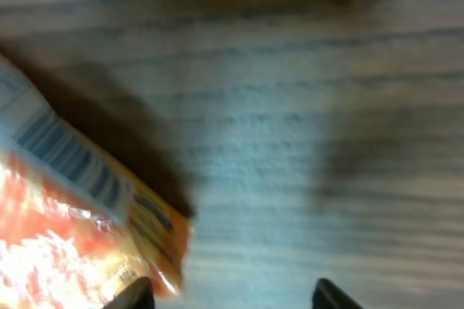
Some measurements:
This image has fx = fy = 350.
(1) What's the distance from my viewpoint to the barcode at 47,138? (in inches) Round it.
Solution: It's about 3 in away.
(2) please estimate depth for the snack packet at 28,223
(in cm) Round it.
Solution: The snack packet at 28,223 sits about 8 cm away.
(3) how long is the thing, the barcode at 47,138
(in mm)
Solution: around 25 mm
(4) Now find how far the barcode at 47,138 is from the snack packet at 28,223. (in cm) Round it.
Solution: About 2 cm.
